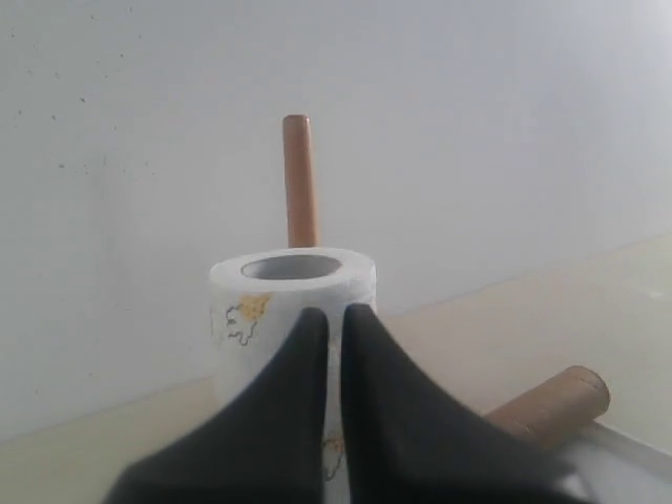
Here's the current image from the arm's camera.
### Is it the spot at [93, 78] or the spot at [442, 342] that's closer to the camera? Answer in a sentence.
It looks like the spot at [93, 78] is nearer.

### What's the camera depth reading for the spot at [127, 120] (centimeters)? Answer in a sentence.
It's about 56.0 centimeters away.

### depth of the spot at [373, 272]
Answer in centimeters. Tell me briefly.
24.9 centimeters or so.

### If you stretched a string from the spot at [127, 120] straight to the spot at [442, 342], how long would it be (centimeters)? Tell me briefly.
49.4 centimeters

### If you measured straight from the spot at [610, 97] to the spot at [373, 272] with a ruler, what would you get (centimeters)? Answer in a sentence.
It comes to 101.2 centimeters.

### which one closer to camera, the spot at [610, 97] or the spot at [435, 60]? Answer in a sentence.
The spot at [435, 60] is closer to the camera.

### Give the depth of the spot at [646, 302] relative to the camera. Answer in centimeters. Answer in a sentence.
I'd say 85.0 centimeters.

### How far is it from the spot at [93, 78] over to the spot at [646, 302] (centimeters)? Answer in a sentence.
That's roughly 86.3 centimeters.

